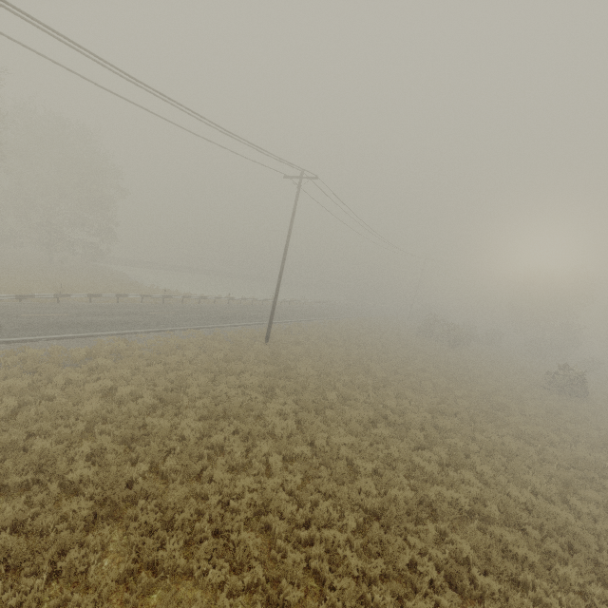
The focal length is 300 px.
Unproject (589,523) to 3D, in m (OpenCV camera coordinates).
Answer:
(8.72, 6.71, 9.28)

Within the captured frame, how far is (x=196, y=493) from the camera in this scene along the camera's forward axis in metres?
7.88

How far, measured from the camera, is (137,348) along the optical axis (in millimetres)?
15883

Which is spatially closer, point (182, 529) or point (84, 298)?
point (182, 529)

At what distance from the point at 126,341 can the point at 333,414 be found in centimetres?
1134

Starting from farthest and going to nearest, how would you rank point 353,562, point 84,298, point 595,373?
point 595,373 > point 84,298 > point 353,562

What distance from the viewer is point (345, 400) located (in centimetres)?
1509

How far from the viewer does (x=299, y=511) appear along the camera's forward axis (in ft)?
25.0

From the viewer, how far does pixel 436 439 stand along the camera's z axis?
516 inches

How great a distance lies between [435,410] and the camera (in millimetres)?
15344

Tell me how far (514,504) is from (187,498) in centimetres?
944

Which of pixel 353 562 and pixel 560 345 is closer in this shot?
pixel 353 562

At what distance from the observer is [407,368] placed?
23406mm

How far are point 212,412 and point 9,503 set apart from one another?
571cm

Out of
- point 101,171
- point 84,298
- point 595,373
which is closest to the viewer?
point 84,298

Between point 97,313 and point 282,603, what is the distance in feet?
67.0

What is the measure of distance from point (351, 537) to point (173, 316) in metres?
20.3

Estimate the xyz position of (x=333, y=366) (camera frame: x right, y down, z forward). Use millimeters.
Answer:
(1981, 4119, 20125)

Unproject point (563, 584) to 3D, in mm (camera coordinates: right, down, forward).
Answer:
(6237, 6738, 7297)

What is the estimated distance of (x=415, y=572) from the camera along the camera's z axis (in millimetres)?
6957

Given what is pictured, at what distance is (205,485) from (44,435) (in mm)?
5072

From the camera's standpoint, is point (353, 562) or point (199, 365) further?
point (199, 365)

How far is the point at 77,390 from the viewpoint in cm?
1056
